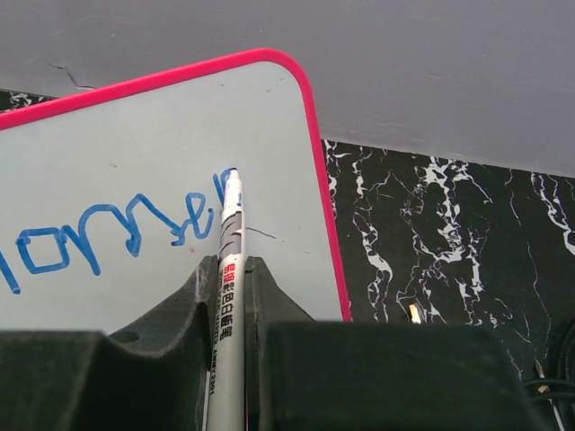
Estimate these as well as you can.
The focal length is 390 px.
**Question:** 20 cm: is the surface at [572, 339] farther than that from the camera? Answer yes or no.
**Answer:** yes

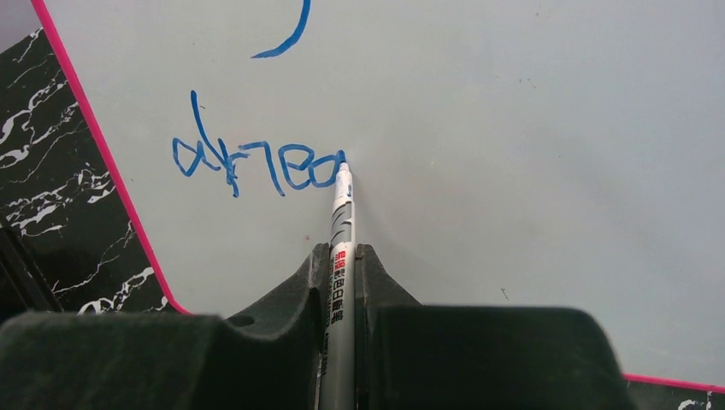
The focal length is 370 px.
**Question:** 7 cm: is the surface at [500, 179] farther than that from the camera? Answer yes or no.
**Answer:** yes

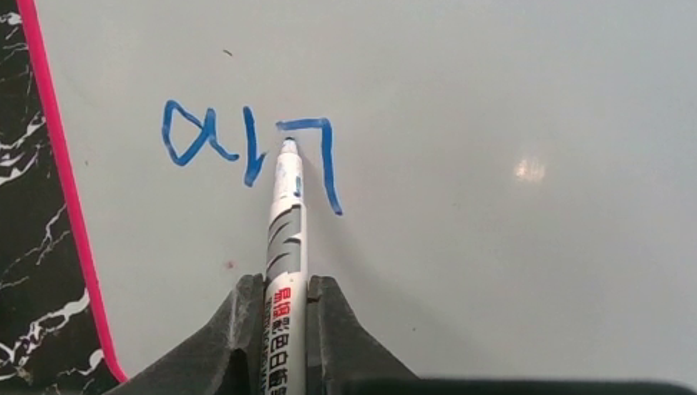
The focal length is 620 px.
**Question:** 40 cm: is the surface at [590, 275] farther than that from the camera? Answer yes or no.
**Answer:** no

